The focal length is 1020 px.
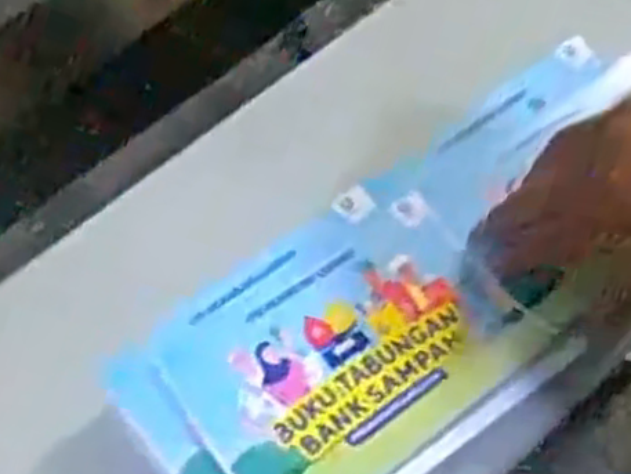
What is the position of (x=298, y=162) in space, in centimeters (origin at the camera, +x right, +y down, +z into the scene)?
(-0.9, -4.2, 59.2)

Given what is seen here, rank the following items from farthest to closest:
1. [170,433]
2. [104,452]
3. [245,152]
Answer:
[245,152]
[104,452]
[170,433]

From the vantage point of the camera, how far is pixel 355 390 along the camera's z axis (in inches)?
18.31

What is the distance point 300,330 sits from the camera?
0.48 m

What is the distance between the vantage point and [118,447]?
0.52 metres

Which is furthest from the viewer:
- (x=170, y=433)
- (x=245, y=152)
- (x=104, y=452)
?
(x=245, y=152)

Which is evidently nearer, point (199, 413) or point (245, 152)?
point (199, 413)

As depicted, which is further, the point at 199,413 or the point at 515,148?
the point at 515,148

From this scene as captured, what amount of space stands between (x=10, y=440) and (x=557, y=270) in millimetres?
290

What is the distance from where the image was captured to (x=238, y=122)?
0.59m

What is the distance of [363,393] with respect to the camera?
1.524ft

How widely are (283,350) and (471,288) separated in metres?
0.09

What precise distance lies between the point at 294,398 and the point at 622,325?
158mm

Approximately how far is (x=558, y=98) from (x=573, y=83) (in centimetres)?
1.3

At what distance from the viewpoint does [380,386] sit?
1.529 ft

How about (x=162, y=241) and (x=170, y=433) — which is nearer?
(x=170, y=433)

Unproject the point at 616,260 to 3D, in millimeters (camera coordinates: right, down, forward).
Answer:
(142, 11, 472)

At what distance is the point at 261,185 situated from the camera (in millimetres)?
584

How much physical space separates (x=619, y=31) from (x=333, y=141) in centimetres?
18.3

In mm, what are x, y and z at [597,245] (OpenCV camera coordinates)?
(132, 4, 471)

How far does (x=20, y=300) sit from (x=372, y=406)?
0.663 ft

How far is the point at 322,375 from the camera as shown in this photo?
1.534ft

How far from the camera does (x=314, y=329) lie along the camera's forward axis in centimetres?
47.7
